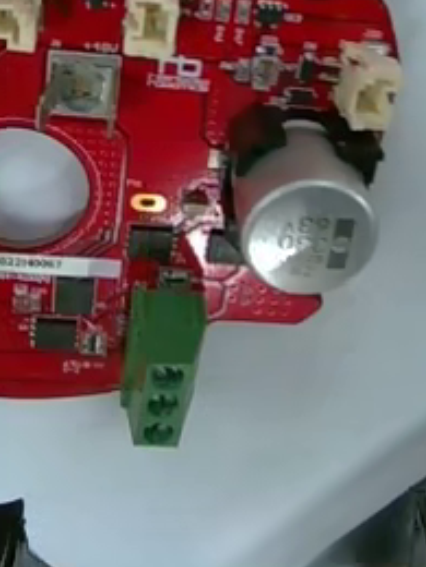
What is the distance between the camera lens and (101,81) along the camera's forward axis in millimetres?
99

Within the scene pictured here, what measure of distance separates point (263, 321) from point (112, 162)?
0.111 ft

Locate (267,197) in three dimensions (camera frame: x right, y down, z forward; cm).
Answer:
(0.6, -1.0, 9.4)

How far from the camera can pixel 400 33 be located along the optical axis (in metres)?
0.110

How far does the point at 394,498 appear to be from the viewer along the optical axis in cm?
15.2

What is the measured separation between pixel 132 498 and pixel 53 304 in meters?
0.041

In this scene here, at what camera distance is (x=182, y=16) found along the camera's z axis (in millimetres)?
95

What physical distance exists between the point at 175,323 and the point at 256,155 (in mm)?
29

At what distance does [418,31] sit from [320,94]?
0.063 feet

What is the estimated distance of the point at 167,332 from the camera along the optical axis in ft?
0.383

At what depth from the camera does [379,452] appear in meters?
0.147

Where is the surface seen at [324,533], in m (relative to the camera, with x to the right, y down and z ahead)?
(0.019, 0.041, 0.154)

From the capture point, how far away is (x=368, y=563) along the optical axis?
15.4cm

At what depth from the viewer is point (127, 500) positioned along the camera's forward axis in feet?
0.482

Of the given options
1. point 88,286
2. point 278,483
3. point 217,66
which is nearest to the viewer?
point 217,66

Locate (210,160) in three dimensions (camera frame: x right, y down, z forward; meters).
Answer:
(0.000, -0.016, 0.108)

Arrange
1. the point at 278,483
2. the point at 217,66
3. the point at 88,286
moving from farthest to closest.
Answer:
1. the point at 278,483
2. the point at 88,286
3. the point at 217,66

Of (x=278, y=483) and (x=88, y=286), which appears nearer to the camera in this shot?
(x=88, y=286)

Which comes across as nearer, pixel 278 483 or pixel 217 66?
pixel 217 66

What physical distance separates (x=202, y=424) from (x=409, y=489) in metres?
0.038

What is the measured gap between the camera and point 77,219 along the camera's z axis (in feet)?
0.374

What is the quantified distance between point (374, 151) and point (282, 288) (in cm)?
1.9
